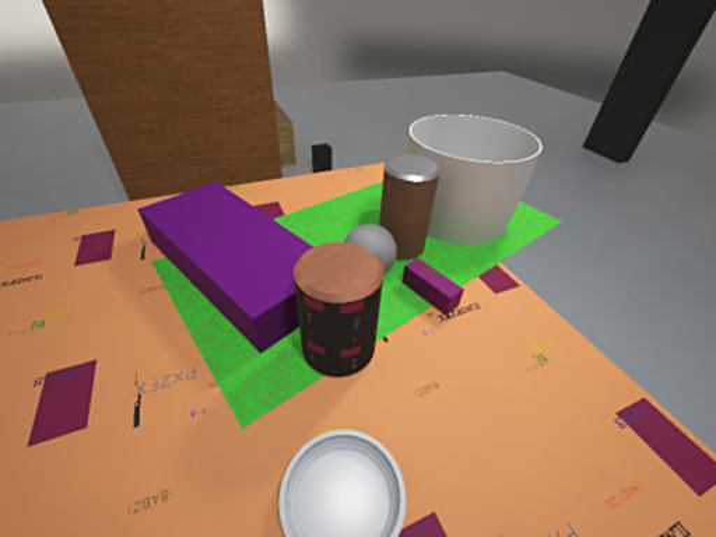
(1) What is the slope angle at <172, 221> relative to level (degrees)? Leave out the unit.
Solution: 0
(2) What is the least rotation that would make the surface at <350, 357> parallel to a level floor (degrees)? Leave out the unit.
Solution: 90
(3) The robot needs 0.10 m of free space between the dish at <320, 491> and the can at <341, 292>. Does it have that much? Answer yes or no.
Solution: No
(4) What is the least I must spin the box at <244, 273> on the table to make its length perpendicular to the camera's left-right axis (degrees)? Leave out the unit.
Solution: 48
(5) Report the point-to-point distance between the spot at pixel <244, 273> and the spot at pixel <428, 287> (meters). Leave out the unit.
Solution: 0.20
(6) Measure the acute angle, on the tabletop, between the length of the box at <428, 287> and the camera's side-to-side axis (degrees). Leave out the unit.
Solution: 50
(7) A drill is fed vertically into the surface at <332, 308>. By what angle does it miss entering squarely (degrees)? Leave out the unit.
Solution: 89
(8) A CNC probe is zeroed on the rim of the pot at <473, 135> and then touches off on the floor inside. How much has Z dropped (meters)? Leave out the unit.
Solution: 0.12
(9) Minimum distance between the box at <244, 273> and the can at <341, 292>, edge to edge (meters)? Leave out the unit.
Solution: 0.01
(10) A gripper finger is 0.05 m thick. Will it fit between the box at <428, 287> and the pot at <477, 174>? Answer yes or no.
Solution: Yes
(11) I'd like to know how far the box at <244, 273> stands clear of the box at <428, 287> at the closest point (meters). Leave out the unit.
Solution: 0.08
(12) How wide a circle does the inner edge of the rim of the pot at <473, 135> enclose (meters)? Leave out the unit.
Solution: 0.17
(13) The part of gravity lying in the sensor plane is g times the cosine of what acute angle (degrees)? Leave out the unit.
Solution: 41
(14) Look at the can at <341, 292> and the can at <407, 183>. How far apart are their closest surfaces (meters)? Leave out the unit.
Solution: 0.12
